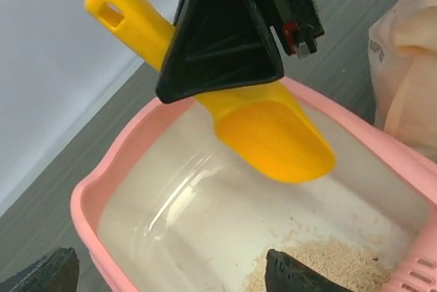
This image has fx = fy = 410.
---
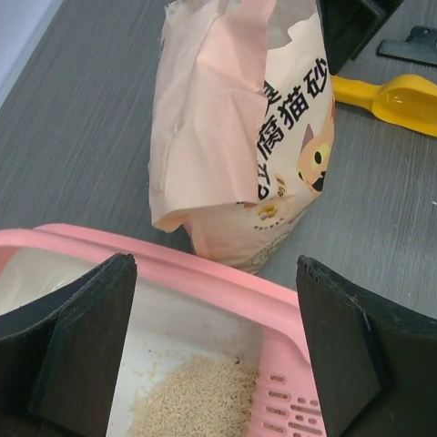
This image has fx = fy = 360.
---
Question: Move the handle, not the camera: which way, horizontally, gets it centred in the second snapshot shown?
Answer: left

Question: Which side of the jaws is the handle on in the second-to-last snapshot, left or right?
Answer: left

